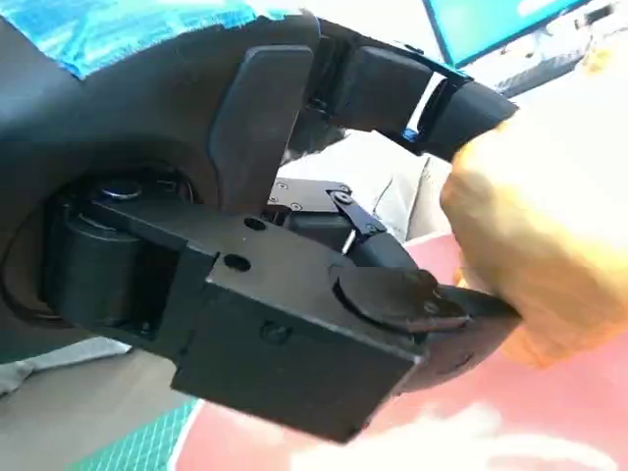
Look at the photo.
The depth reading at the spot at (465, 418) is 20 cm.
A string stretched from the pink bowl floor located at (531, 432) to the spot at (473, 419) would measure 3 cm.
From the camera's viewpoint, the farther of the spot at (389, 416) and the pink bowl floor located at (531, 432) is the spot at (389, 416).
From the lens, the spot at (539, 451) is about 17 cm away.
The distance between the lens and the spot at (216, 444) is 15 cm.
